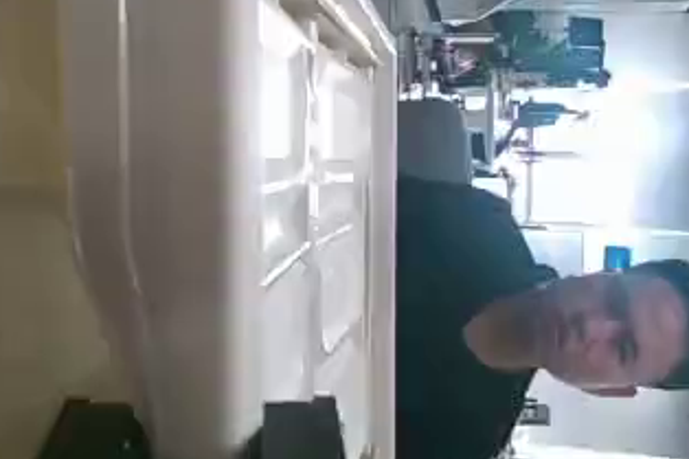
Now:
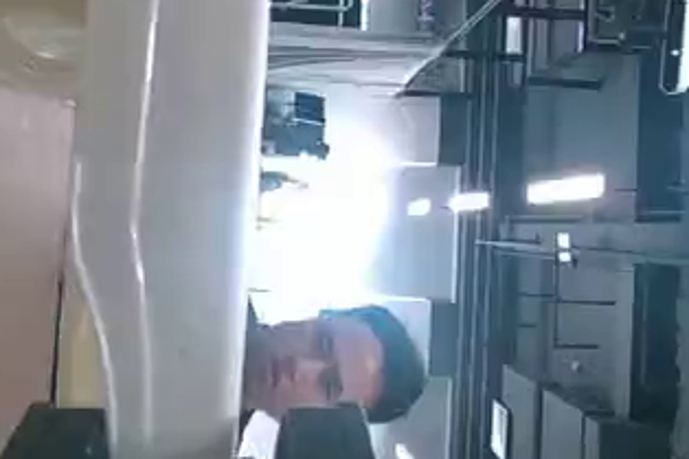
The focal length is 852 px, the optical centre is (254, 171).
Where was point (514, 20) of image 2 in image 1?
out of view
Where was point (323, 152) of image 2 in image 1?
[603, 79]
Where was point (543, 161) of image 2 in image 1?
out of view
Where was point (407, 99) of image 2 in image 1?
out of view
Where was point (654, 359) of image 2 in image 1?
out of view
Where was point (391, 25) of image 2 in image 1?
out of view
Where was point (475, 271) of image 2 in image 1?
out of view
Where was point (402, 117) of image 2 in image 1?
out of view
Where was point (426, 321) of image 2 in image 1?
out of view
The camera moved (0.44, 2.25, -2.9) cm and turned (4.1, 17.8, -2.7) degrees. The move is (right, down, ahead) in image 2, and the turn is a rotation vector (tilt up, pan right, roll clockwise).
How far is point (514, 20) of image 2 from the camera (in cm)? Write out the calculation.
Same point in image 1: out of view, so can't triangulate
Estimated depth ≈ 652.9 cm
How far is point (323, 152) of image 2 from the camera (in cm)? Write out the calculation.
Same point in image 1: (603, 79)
Lens distortion: small
Corrected for the turn = (603, 79) rotated by (-4.1, -17.8, 2.7) degrees = (322, 154)
Disparity in y = 154 - 152 = 2 px, too small to triangulate
Estimated depth ≈ 670.8 cm
